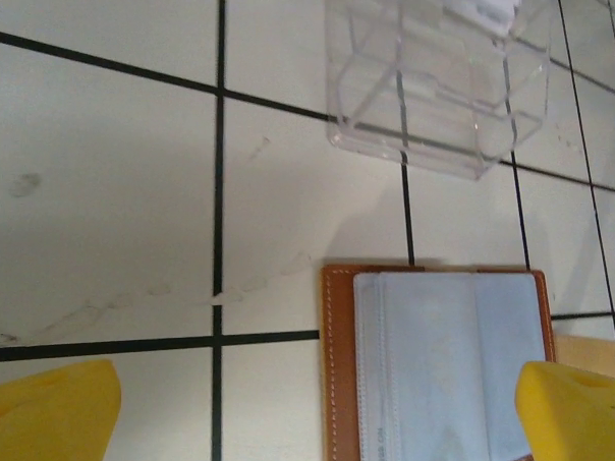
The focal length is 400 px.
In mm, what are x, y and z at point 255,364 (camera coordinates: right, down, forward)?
(-20, 51, 153)

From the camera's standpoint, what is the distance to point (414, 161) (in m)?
0.216

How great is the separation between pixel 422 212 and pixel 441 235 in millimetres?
17

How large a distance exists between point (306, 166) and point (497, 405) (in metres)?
0.150

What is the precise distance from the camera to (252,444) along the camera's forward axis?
0.146 metres

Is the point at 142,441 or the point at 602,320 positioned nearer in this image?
the point at 142,441

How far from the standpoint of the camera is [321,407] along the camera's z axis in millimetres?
163

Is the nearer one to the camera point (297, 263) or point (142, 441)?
point (142, 441)

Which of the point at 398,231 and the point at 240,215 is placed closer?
the point at 240,215

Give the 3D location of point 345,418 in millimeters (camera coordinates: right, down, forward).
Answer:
(16, 77, 163)

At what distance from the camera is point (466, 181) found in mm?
236

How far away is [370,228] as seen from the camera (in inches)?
7.61

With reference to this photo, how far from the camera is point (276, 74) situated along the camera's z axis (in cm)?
18.3

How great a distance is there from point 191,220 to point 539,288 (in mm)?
213

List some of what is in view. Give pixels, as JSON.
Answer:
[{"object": "clear tray", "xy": [435, 84]}]

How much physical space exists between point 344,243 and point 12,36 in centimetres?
14.3

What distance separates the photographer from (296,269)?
6.67 inches

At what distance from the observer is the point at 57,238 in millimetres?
128
